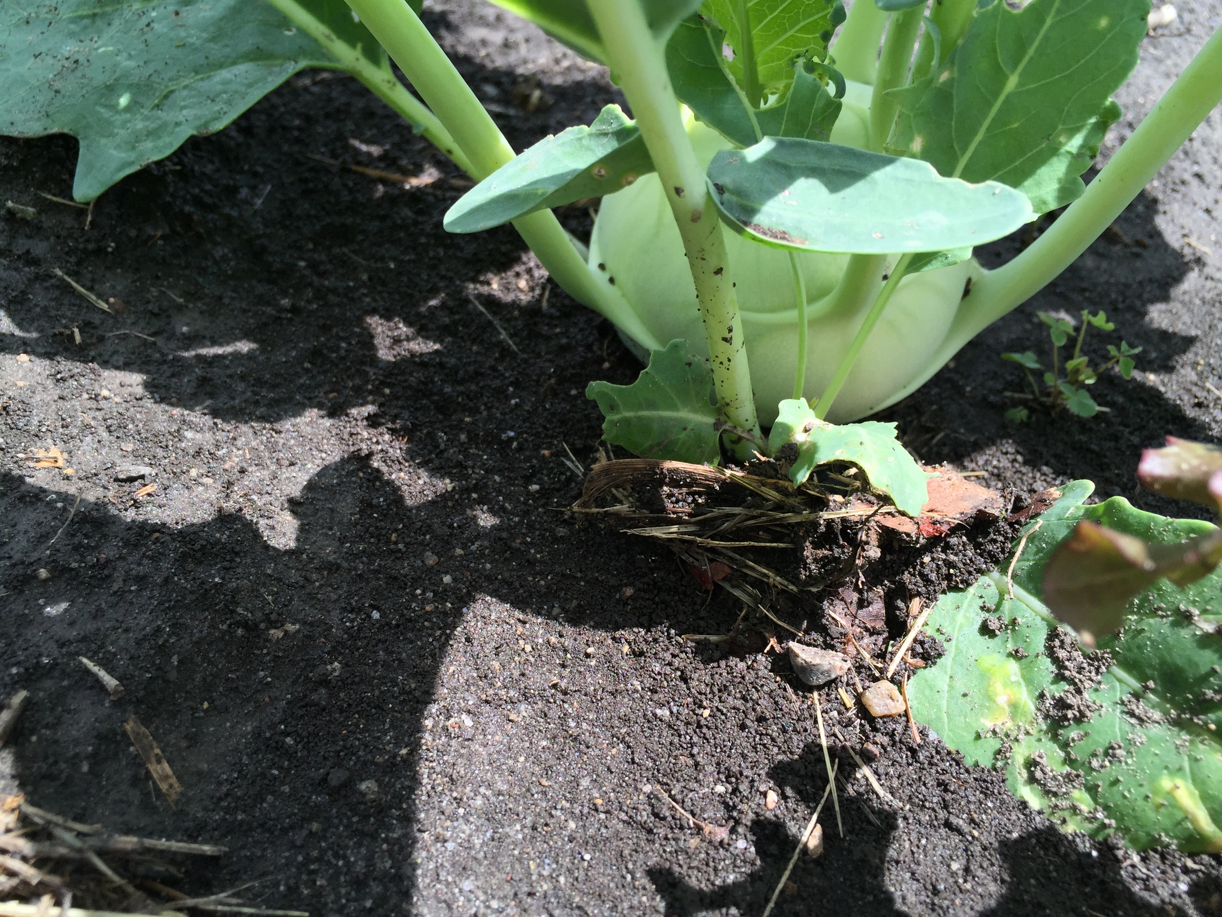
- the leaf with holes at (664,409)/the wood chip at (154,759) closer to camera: The wood chip.
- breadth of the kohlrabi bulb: 9.8 centimeters.
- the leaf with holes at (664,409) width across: 3.4 centimeters.
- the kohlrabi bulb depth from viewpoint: 26.2 centimeters.
